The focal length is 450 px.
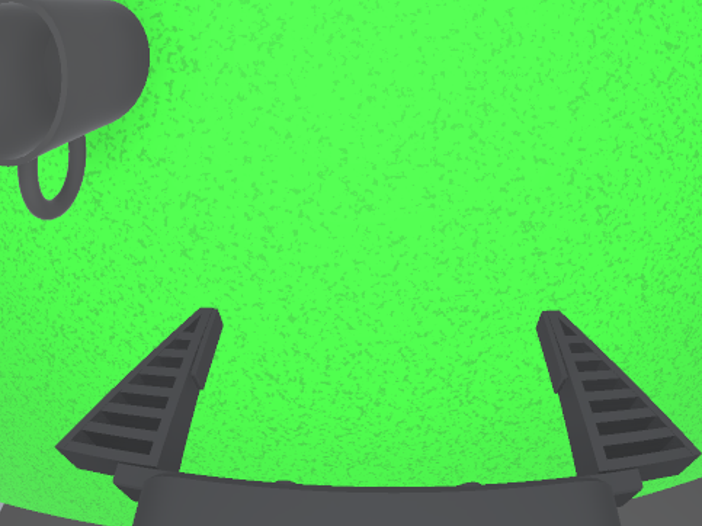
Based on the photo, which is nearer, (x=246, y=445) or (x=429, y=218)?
(x=429, y=218)

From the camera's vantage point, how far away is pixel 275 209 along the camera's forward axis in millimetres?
239

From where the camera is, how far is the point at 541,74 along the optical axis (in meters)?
0.201

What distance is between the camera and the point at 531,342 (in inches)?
11.04

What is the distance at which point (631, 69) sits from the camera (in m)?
0.195

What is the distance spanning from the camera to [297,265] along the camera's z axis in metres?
0.255

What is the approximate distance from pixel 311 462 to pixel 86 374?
196 mm

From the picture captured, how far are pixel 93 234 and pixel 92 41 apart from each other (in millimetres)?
134

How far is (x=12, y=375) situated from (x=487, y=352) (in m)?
0.392

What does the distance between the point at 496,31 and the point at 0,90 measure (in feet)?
0.808

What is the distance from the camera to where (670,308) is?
0.880 feet

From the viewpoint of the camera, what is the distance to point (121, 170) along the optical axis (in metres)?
0.227

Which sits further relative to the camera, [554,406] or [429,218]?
[554,406]

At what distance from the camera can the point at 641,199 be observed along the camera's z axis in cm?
23.1

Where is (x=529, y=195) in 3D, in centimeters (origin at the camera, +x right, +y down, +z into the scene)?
(9.9, -3.8, 23.3)

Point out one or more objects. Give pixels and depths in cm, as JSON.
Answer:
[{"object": "mug", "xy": [26, 83], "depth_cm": 18.1}]

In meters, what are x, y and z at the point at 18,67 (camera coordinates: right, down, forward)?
(-0.172, -0.102, 0.171)

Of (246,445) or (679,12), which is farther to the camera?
(246,445)
